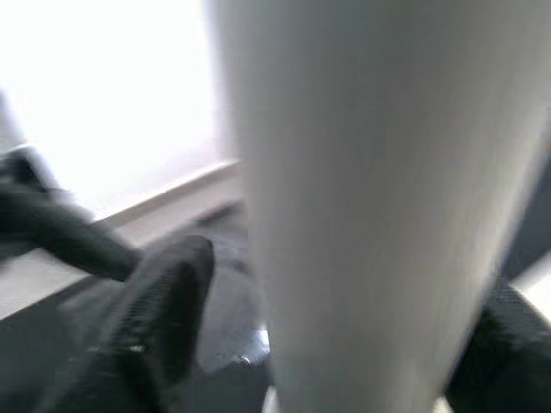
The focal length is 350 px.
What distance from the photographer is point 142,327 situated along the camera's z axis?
0.060 m

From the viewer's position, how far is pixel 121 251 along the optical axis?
16.1 centimetres

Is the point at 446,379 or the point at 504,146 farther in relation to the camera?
the point at 446,379

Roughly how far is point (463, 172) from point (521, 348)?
0.033 m

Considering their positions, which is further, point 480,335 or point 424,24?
point 480,335

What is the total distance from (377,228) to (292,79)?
2.2 cm

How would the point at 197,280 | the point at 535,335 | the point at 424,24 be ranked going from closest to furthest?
1. the point at 424,24
2. the point at 535,335
3. the point at 197,280

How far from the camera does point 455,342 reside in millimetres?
60

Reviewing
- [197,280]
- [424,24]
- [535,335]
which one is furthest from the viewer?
[197,280]

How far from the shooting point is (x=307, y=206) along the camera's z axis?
0.048m

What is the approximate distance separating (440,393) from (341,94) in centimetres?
6.0

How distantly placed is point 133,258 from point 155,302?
0.106 meters

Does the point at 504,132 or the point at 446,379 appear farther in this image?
the point at 446,379

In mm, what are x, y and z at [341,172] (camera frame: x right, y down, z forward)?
(8, -4, 44)

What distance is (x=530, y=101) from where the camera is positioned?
0.142 ft

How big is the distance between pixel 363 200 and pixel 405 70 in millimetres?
16

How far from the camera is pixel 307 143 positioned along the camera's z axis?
44 millimetres

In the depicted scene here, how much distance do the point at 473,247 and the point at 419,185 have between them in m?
0.016

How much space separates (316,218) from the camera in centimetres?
4.8

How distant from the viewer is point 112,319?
0.061 m

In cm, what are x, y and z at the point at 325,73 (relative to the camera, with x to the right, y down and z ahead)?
(0.6, -1.5, 3.9)

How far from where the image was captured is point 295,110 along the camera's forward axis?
0.043 m

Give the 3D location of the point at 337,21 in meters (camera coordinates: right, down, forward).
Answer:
(0.007, -0.019, 0.036)
